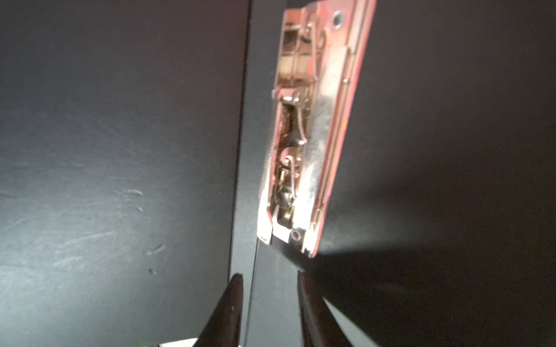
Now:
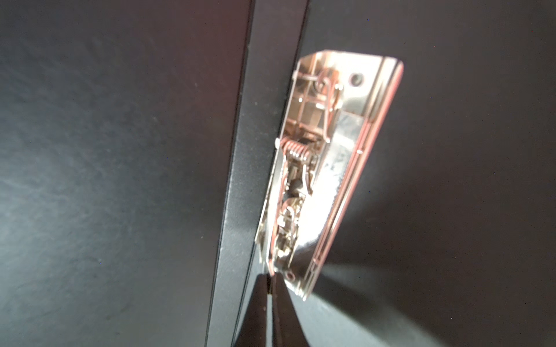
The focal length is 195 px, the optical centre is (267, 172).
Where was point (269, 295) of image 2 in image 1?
moved
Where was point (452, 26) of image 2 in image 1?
out of view
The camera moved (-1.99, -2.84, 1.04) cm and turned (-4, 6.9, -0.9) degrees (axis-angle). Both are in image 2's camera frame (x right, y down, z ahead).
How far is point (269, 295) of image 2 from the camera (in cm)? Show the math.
Match in image 1: it moved, so can't triangulate
Depth by eye ~ 8.8 cm
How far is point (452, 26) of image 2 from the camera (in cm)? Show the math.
Match in image 1: out of view, so can't triangulate
Depth by eye ~ 5.1 cm
